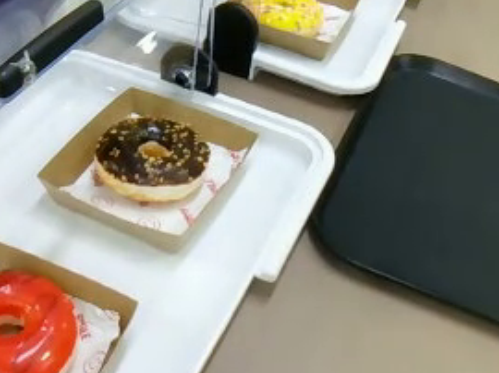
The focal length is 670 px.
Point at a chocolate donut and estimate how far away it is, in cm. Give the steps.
Position in the image: (152, 159)
Endpoints: (95, 158), (207, 158)
Span in pixels = 207 − 95 = 112 px
Real span ≈ 9.3 cm
Depth = focal length × real span ÷ span in pixels = 670 × 9.3 ÷ 112 = 55.6 cm
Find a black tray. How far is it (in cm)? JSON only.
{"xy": [464, 191], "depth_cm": 59.9}
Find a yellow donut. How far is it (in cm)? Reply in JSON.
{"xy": [283, 8], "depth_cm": 73.8}
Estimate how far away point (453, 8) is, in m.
0.87
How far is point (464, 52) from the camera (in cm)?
78.1
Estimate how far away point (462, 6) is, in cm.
87.7
